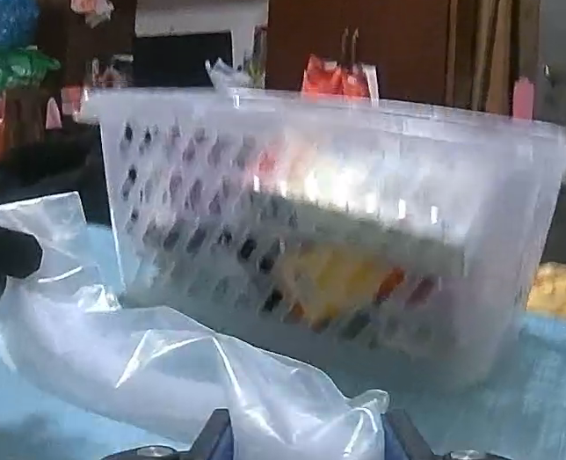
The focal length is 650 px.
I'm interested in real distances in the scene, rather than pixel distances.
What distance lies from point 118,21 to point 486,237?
11.474 feet

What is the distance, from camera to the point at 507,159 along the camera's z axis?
0.863 ft

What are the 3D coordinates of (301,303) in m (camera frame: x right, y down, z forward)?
(0.010, 0.038, 0.340)

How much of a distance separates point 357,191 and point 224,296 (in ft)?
0.347

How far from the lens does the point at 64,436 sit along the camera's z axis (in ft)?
0.842

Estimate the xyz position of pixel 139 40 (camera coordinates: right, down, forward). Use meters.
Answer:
(-0.771, -1.021, 3.372)

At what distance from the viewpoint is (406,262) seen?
0.992 ft

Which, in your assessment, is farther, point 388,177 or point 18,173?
point 18,173

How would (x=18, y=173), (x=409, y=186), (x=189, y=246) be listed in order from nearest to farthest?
(x=409, y=186), (x=189, y=246), (x=18, y=173)

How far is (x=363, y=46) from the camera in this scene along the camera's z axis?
256.1cm

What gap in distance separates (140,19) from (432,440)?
3644 millimetres

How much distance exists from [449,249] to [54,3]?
3.425 meters

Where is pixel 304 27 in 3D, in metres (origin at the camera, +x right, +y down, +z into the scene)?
(0.085, -0.844, 2.654)

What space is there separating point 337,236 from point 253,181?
0.171 ft

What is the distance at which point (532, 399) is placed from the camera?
308mm

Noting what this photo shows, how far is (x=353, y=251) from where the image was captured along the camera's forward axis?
31.5 cm

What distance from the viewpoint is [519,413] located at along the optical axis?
0.294m

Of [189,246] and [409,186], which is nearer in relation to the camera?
[409,186]

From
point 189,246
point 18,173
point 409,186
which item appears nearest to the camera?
point 409,186

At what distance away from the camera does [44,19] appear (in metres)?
3.257

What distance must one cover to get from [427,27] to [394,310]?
7.686 feet

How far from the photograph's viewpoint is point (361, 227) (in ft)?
1.013
